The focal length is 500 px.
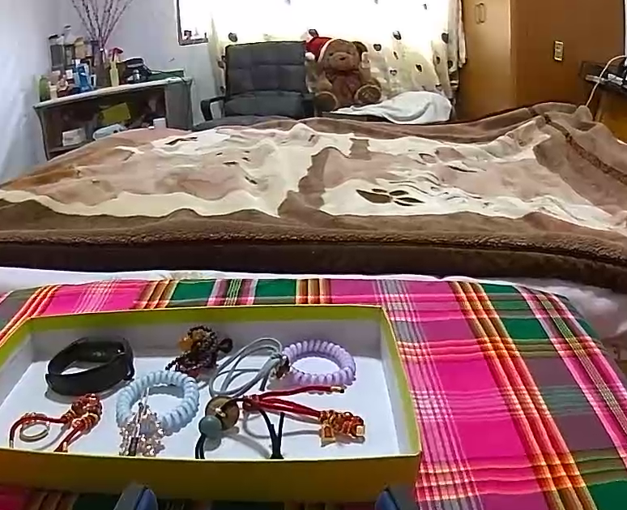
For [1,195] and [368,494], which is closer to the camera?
[368,494]

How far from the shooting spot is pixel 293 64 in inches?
97.71

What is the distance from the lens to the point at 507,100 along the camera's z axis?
6.377 feet

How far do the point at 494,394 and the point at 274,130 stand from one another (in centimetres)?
151.5

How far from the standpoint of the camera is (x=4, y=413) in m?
0.285

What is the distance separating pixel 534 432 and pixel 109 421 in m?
0.267

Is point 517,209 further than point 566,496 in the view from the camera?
Yes

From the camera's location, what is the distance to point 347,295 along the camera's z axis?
0.436 meters

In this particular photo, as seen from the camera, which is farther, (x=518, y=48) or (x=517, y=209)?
(x=518, y=48)

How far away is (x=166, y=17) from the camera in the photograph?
8.294 feet

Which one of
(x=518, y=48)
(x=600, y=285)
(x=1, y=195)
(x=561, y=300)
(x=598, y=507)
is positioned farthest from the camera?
(x=518, y=48)

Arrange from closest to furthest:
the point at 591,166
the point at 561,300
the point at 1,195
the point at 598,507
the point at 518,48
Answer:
the point at 598,507
the point at 561,300
the point at 1,195
the point at 591,166
the point at 518,48

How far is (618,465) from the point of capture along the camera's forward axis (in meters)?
0.242

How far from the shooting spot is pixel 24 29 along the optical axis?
82.31 inches

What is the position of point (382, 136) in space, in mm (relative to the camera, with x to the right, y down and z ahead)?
(248, -428, 1741)

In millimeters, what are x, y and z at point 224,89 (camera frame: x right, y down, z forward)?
(-453, -918, 2594)

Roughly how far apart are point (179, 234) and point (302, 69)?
2092 mm

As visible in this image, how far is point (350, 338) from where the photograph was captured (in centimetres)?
35.5

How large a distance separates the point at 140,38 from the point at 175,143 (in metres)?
1.402

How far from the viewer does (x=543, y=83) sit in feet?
6.059

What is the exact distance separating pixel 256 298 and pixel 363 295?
0.308ft

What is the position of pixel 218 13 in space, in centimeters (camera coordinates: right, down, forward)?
(-47.9, -137.8, 252.7)

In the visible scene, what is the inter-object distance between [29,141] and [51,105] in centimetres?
22.9
